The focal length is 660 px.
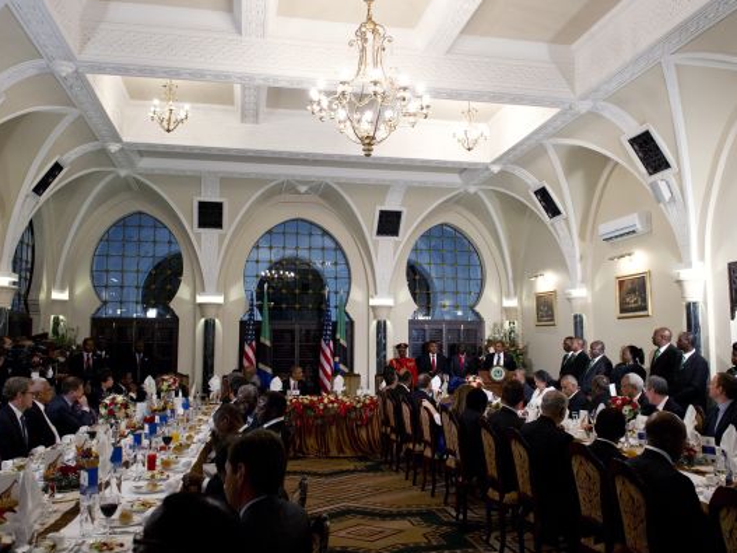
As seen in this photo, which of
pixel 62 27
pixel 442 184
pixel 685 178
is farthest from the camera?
pixel 442 184

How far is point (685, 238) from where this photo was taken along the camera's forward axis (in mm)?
9798

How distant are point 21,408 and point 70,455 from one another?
737mm

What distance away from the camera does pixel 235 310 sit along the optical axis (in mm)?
15204

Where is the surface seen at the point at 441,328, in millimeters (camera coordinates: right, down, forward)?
(1777, 1268, 16268)

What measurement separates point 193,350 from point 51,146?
20.0 feet

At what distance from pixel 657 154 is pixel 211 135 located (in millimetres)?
7245

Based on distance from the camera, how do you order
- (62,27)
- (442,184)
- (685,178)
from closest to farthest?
(62,27), (685,178), (442,184)

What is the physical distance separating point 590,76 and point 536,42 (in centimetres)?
91

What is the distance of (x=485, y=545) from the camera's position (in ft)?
19.6

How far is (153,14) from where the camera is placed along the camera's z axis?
26.9 ft

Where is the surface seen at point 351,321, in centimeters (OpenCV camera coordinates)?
(-40, 107, 1574)

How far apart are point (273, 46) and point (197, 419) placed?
192 inches

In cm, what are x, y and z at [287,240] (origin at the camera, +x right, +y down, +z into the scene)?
(-194, -87, 1567)

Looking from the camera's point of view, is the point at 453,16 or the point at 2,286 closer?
the point at 453,16

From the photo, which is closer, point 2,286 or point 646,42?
point 646,42

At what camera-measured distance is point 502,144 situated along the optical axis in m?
12.0

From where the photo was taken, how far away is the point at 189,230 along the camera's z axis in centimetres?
1406

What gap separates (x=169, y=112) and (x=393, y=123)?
4093mm

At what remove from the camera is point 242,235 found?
15.4m

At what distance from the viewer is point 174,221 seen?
1490cm

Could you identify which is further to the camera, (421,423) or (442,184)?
(442,184)

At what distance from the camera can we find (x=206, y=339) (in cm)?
1439
